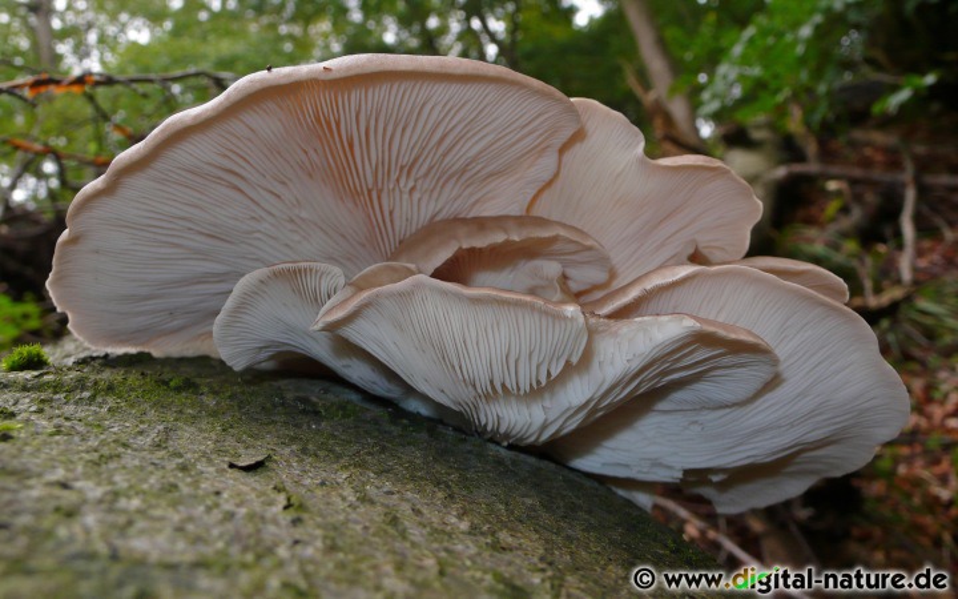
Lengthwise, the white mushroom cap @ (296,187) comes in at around 125 millimeters.
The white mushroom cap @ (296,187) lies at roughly 165 millimeters from the camera.
